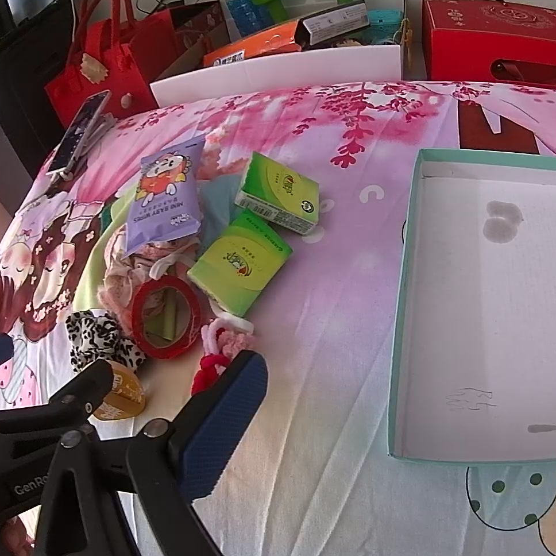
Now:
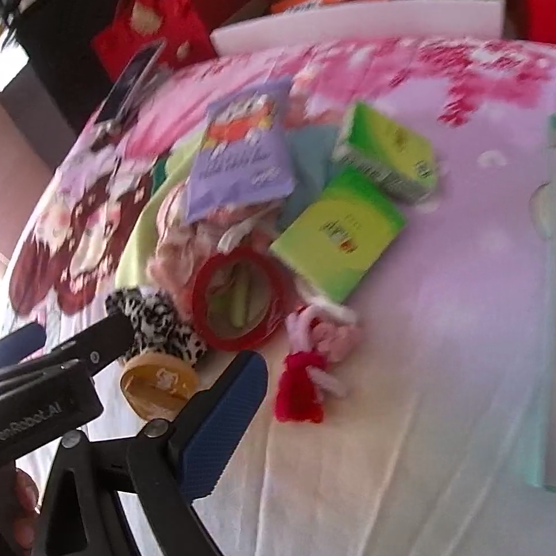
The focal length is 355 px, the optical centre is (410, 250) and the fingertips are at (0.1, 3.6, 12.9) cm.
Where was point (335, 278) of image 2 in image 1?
[235, 297]
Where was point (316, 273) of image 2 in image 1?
[221, 293]
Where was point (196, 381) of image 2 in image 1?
[137, 383]
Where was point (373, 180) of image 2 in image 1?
[266, 218]
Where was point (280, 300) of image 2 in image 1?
[197, 316]
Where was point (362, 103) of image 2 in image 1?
[261, 154]
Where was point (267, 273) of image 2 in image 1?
[186, 295]
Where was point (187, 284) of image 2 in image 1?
[128, 306]
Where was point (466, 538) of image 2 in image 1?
[347, 508]
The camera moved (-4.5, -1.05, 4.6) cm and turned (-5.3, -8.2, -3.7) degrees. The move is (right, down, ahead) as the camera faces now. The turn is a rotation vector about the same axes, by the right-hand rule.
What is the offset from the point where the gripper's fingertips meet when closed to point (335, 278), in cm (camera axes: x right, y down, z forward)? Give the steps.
Same point in image 1: (235, 297)
Lens distortion: too large to triangulate
Estimated depth ≈ 17.6 cm
Right of the camera = (x − centre x) × depth ÷ focal length = (335 − 410) × 17.6 ÷ 355 = -3.7 cm
Down from the camera = (y − centre y) × depth ÷ focal length = (278 − 250) × 17.6 ÷ 355 = 1.4 cm
From the fingertips = (right, down, depth) − fingertips = (-3.7, 1.4, 17.6) − (0.1, 3.6, 12.9) = (-3.8, -2.2, 4.7) cm
Is that point where the fingertips would close? no
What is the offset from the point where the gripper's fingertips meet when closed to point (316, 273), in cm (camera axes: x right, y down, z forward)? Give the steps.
Same point in image 1: (221, 293)
Lens distortion: too large to triangulate
Estimated depth ≈ 17.1 cm
Right of the camera ≈ -4.7 cm
Down from the camera ≈ 1.2 cm
From the fingertips = (right, down, depth) − fingertips = (-4.7, 1.2, 17.1) − (0.1, 3.6, 12.9) = (-4.8, -2.4, 4.2) cm
Is that point where the fingertips would close? no
